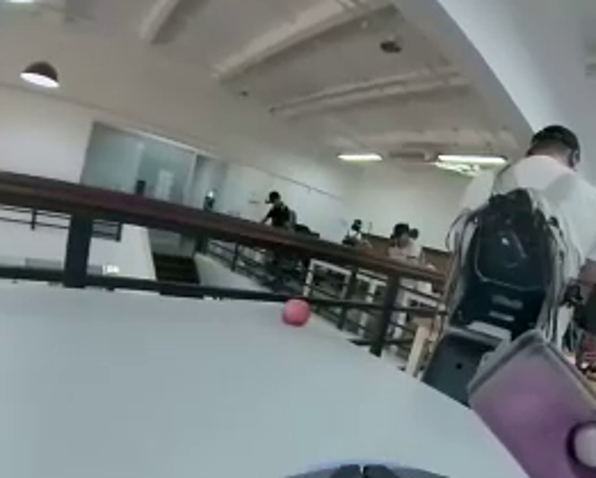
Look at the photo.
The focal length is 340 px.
Check whether the distance from the camera to the spot at pixel (81, 193) is below 50 centimetres. Write 1 for yes and 0 for no.

0

between the spot at pixel (466, 92) and the cloth seen at (551, 421) which is further from camera

The spot at pixel (466, 92).

If you measured straight from the cloth seen at (551, 421) to the spot at pixel (250, 72) with a ruler, what would you get? No need to be exact. Write numbers in words.

Six hundred twenty-six centimetres.

